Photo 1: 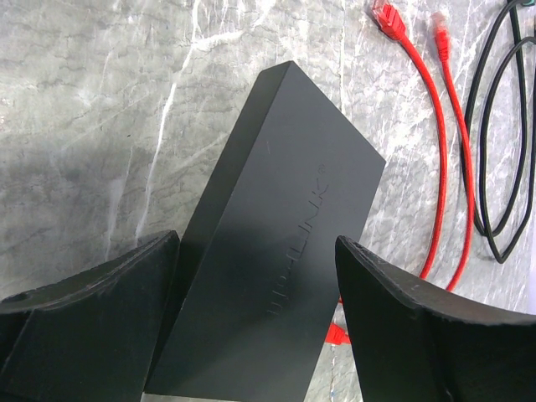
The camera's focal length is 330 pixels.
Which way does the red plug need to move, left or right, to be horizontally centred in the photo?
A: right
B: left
B

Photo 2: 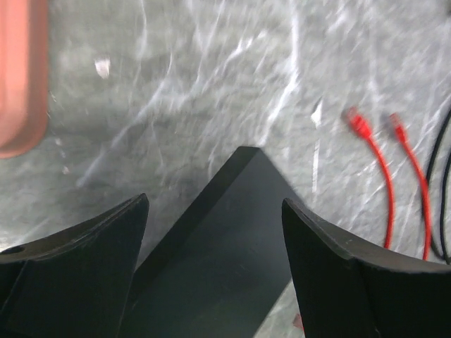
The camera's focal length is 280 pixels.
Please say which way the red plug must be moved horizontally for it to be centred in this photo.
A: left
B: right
A

